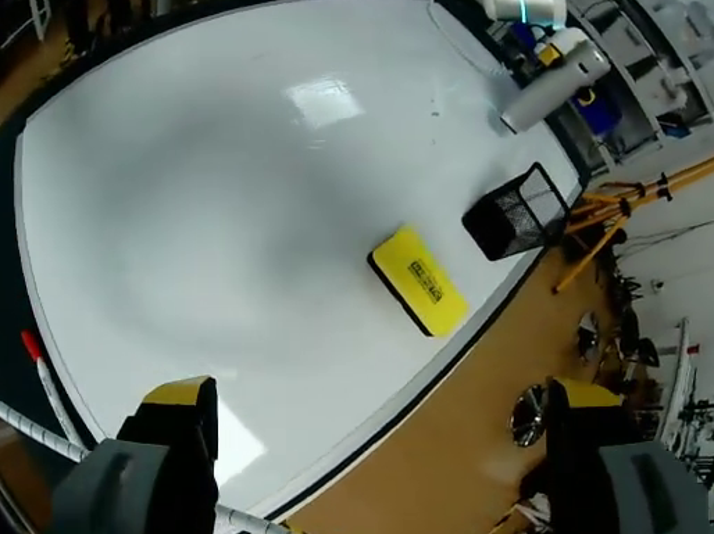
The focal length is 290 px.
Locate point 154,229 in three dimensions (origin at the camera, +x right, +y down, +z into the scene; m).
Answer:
(-0.192, -0.033, 0.228)

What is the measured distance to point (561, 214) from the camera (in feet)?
0.914

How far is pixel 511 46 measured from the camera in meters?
1.246

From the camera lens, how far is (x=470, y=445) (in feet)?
3.649

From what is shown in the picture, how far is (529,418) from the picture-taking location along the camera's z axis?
121.8 cm

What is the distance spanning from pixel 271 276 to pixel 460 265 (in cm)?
20.8

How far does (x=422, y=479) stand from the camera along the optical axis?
1010 mm

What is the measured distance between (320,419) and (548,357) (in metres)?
1.638

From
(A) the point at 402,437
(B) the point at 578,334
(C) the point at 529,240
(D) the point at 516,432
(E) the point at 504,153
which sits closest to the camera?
(C) the point at 529,240

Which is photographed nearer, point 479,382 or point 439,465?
point 439,465

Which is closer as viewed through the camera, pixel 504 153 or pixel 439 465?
pixel 504 153

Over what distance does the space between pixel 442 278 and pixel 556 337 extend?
5.374ft

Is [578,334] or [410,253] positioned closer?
[410,253]

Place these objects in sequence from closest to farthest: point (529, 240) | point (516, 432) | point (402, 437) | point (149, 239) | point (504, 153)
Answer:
point (149, 239) < point (529, 240) < point (504, 153) < point (402, 437) < point (516, 432)

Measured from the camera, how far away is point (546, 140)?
0.466m

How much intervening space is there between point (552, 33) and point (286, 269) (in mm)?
538

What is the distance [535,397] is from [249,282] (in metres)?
1.648

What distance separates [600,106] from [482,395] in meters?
1.720

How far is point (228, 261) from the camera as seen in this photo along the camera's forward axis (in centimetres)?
24.7

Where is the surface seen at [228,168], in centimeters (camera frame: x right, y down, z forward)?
(-13.0, -9.7, 26.2)

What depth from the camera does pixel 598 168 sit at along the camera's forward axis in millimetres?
1496

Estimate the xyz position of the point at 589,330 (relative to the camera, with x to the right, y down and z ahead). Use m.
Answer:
(1.594, 0.465, 1.521)

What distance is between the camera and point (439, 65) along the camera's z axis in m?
0.402
